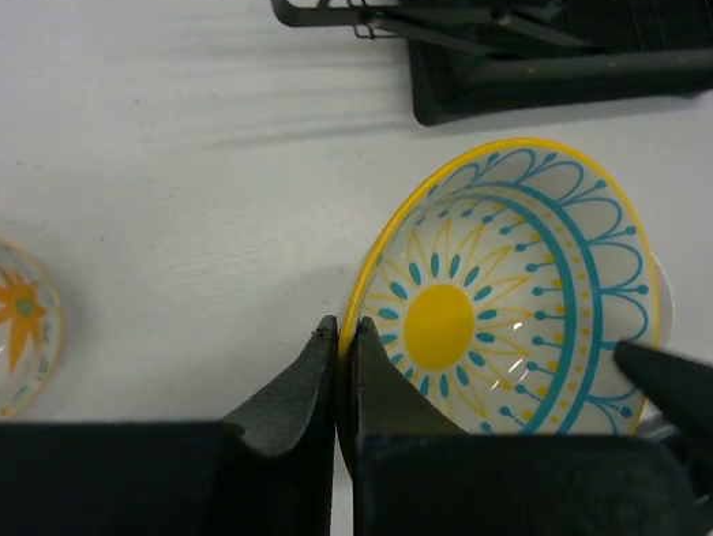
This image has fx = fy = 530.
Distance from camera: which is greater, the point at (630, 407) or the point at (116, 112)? The point at (116, 112)
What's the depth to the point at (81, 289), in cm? About 37.6 centimeters
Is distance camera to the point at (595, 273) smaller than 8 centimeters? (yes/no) No
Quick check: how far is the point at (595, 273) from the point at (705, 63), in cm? About 49.0 centimeters
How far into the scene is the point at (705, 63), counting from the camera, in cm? About 52.9 centimeters
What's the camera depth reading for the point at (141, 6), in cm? About 41.7 centimeters
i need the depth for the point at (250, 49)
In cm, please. About 44.4 centimeters
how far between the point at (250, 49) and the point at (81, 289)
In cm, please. About 23.3 centimeters
